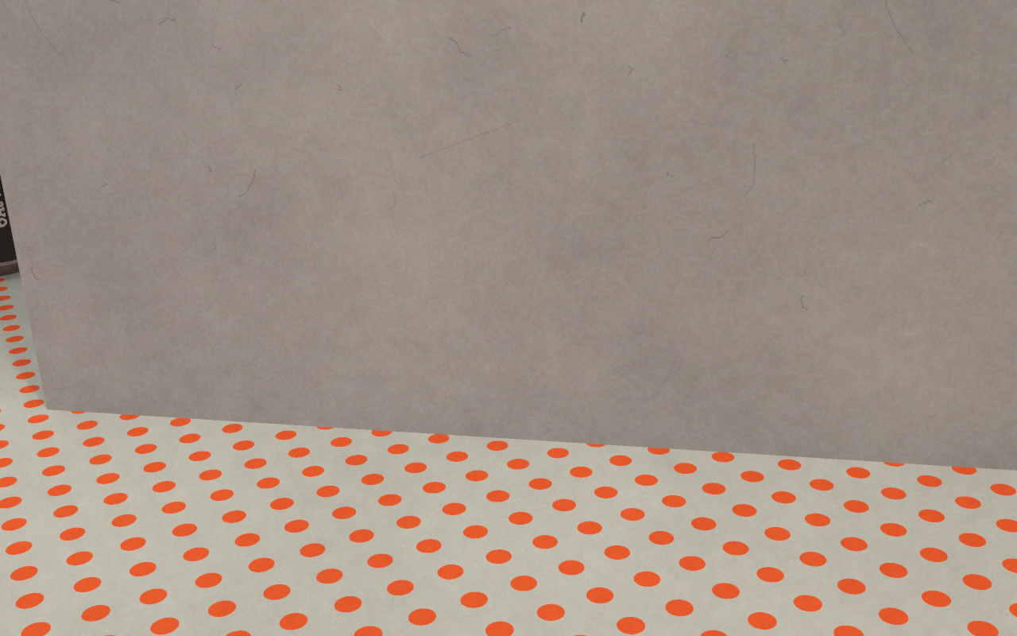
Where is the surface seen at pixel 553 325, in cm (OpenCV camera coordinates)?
(0.8, 0.1, 20.7)

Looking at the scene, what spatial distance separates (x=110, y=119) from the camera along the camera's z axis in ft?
0.686

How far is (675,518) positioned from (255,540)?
0.070 meters

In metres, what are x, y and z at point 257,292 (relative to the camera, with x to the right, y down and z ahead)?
(-0.048, -0.005, 0.216)

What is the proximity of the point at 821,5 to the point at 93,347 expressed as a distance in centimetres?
15.3

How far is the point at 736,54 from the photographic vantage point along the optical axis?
18.3 cm

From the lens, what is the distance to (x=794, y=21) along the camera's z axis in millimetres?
180

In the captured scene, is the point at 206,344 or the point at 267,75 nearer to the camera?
the point at 267,75

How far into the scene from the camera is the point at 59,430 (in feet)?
0.743

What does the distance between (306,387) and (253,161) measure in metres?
0.045

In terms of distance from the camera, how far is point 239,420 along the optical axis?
8.96 inches

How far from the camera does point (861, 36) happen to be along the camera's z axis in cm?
17.9

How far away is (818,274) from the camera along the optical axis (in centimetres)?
19.4

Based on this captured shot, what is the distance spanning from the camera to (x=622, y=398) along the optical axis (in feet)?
0.687

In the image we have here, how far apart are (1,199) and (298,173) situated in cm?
14.5

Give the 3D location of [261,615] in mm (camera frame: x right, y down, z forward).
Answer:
(-37, 44, 167)

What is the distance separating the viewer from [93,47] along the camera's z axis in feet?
0.671

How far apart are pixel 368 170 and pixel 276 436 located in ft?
0.186

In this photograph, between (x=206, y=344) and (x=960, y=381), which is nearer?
(x=960, y=381)

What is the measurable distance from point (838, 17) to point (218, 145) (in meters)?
0.110
